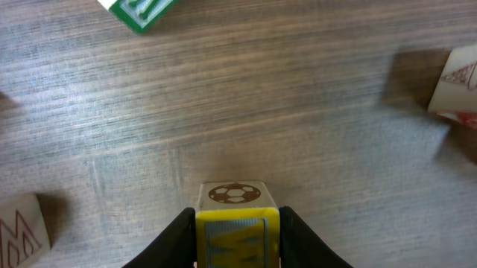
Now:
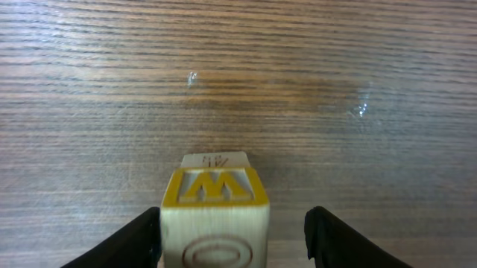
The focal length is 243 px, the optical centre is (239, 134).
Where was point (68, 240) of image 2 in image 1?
out of view
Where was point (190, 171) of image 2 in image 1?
moved
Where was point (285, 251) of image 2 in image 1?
out of view
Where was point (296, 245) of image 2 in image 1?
out of view
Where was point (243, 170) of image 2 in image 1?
moved
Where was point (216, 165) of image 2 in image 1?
moved
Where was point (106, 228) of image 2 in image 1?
out of view
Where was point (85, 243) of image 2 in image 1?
out of view
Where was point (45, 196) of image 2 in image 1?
out of view
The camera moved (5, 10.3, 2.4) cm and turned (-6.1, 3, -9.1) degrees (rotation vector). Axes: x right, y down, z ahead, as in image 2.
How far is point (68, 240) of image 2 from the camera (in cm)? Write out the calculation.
In image 1: out of view, so can't triangulate
Depth by eye ≈ 12.8 cm
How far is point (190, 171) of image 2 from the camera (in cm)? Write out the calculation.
In image 1: it moved, so can't triangulate
Depth by eye ≈ 8.8 cm
